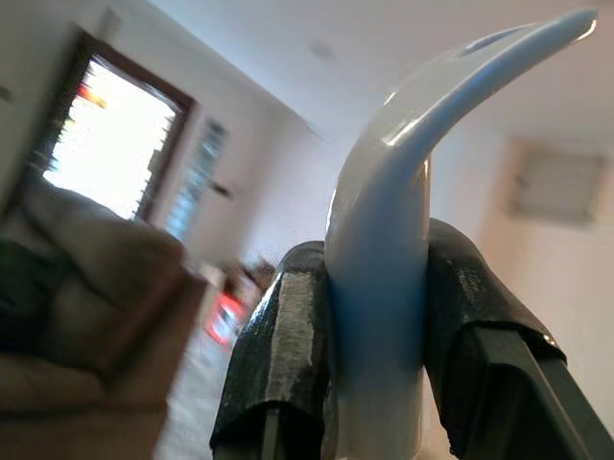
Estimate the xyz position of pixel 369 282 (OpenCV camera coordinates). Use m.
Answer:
(0.012, 0.011, 0.072)

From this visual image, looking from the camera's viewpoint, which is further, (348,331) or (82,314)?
(82,314)

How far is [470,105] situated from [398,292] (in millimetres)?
35

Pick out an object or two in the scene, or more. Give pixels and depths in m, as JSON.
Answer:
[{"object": "pale curved handle", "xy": [403, 192], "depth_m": 0.067}]

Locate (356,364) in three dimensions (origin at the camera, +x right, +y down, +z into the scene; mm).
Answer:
(11, 29, 81)

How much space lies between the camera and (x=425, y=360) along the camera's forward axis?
74 millimetres

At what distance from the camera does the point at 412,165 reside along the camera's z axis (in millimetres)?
66

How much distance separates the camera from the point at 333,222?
0.075 metres

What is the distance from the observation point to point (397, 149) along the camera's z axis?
66 millimetres

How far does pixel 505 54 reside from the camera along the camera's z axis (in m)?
0.064

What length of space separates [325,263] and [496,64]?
0.046 meters

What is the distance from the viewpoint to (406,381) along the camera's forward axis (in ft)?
0.269

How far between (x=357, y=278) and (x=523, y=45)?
0.049 m

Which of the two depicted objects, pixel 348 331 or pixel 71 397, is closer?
pixel 348 331

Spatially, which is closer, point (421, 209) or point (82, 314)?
point (421, 209)

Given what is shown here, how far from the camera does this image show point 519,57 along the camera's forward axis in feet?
0.214

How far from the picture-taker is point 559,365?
6.2 cm
